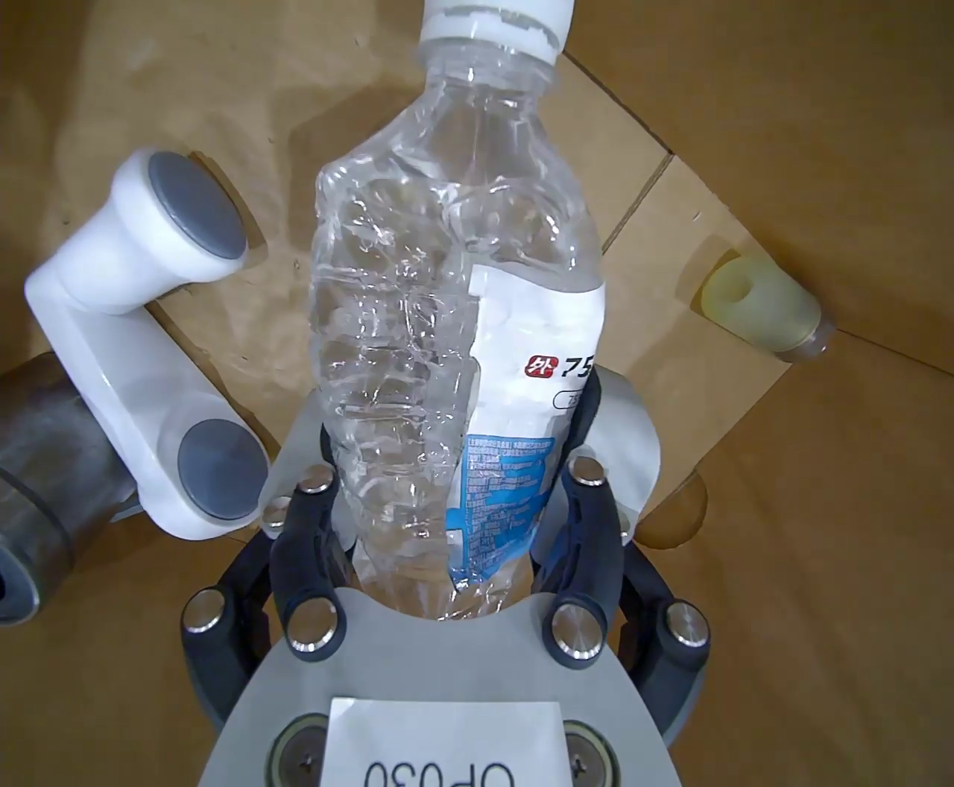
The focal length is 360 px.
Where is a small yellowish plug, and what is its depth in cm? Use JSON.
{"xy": [760, 308], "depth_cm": 11.7}
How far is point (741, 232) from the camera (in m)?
0.119
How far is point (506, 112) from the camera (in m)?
0.068
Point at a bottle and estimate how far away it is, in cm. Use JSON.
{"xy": [447, 336], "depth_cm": 7.9}
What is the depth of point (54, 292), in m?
0.087
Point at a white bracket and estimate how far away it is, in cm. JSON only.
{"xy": [134, 314], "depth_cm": 10.1}
